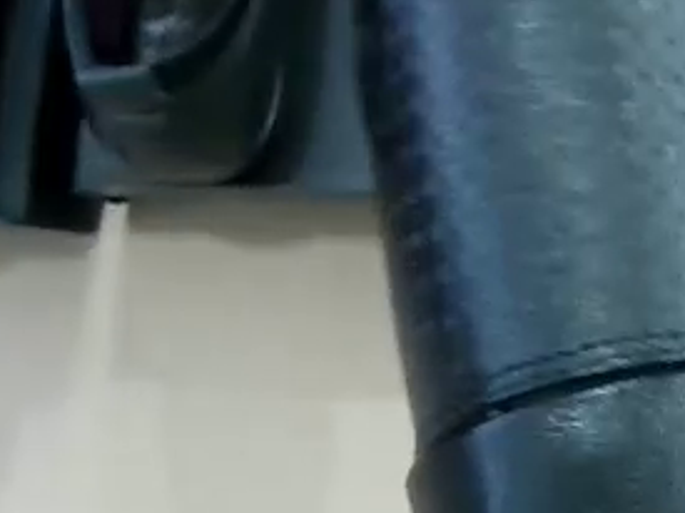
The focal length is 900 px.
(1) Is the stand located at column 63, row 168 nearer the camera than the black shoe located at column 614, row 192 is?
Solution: No.
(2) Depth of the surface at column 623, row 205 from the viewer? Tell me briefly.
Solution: Around 95 mm.
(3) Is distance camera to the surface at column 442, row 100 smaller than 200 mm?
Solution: Yes.
